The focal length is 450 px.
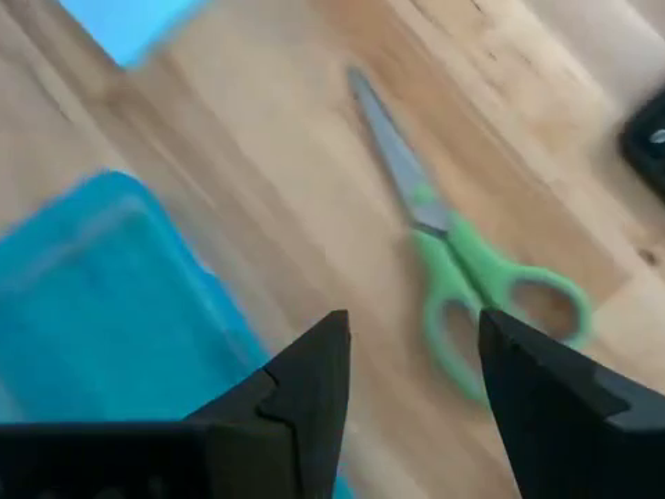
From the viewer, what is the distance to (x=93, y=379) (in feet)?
0.782

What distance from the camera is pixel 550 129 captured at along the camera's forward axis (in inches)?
8.96

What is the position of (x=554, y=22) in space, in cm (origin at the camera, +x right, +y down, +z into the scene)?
(12.1, -12.3, 23.3)

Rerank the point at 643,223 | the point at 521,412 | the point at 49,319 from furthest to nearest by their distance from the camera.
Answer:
the point at 49,319 > the point at 643,223 > the point at 521,412

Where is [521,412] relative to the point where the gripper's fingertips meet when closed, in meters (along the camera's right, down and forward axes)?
(0.013, 0.011, -0.028)

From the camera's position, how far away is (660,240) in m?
0.216

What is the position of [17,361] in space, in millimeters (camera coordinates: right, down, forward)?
(-159, 57, 244)

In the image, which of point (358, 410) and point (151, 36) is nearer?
point (358, 410)

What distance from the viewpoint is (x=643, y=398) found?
5.9 centimetres

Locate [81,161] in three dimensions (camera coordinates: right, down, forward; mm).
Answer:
(-133, -47, 253)

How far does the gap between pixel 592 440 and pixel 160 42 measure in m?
0.273

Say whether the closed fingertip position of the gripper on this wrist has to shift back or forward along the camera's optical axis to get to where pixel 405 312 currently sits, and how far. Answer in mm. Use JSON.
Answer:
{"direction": "forward", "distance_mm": 119}

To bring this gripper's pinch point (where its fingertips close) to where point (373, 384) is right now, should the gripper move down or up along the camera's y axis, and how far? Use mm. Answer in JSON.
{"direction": "down", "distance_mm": 49}

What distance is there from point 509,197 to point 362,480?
161 mm

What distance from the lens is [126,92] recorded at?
255mm

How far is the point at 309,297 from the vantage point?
0.763ft

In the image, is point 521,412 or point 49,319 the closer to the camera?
point 521,412

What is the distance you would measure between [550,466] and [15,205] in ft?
0.920

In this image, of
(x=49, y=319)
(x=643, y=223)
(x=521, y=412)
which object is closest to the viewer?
(x=521, y=412)

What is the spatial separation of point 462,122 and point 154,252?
174mm

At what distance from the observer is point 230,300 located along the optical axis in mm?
237

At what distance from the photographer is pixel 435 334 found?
22.2cm

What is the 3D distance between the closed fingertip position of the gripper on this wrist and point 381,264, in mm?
124

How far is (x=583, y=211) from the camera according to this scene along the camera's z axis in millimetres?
221

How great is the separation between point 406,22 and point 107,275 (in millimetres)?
207

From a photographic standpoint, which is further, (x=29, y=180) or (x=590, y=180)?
(x=29, y=180)

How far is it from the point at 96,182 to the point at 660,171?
0.953 feet
